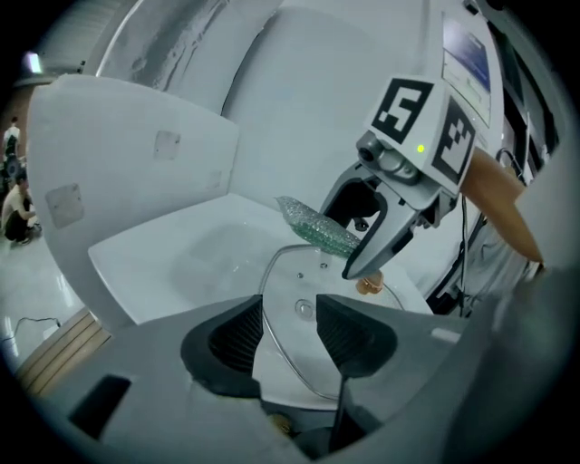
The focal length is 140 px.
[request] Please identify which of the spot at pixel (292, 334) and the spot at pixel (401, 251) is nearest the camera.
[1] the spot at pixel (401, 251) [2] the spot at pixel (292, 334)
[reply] [2]
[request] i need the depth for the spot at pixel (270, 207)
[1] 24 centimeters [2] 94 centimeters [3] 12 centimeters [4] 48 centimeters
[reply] [4]
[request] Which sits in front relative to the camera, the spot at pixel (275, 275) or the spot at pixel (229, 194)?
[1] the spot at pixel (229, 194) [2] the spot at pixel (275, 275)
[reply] [2]
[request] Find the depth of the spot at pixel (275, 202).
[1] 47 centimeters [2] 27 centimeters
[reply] [1]
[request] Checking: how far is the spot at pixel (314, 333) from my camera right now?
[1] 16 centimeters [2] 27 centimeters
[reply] [2]
